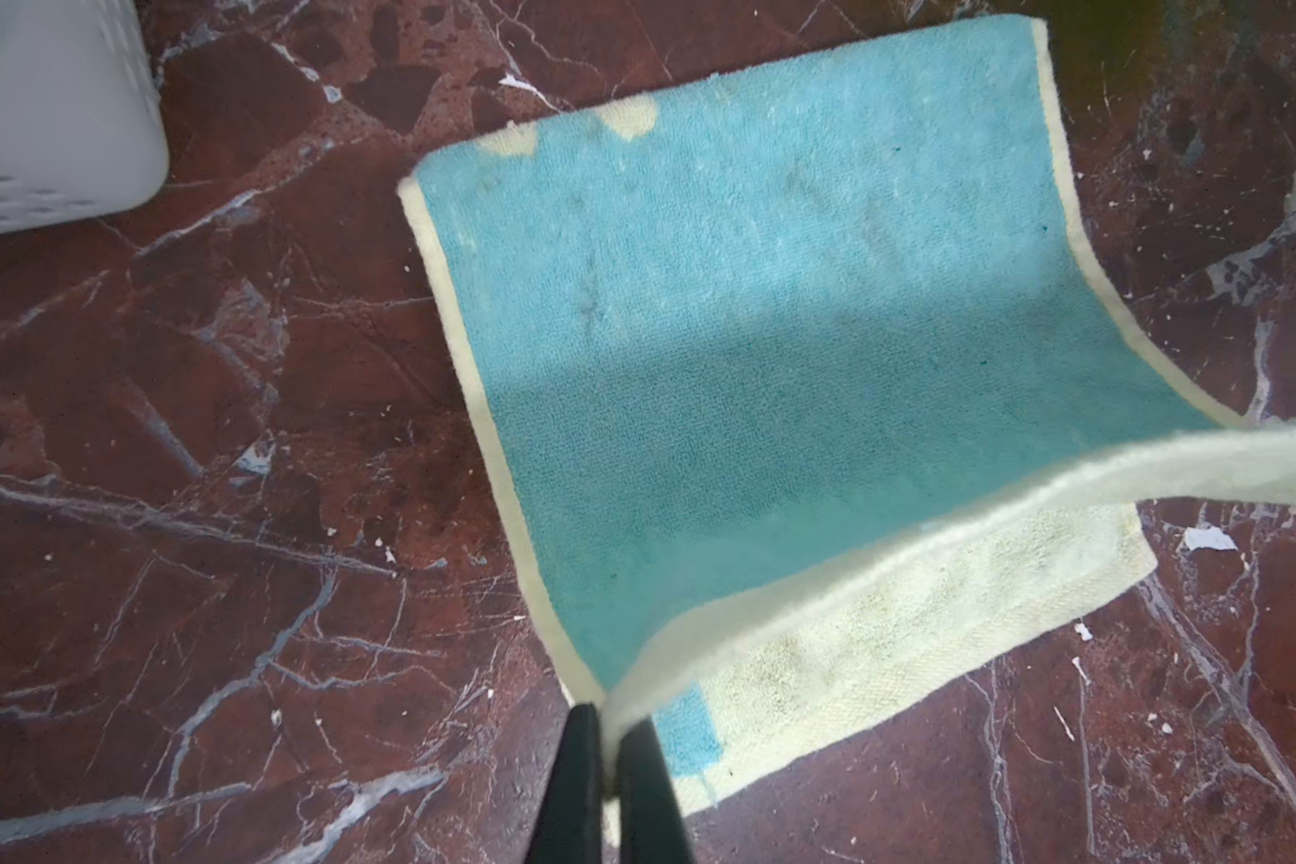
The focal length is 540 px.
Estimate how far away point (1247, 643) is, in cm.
23.7
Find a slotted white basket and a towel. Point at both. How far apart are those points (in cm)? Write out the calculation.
Slotted white basket: at (5, 110), depth ≈ 11.1 cm
Towel: at (830, 406), depth ≈ 20.4 cm
Difference in the image plane ≈ 21.2 cm
Depth difference = 20.4 - 11.1 = 9.3 cm
Distance = √(difference in the image plane² + depth difference²) = √(21.2² + 9.3²) = 23.2 cm
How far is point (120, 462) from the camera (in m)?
0.173
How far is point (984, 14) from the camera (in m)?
0.231
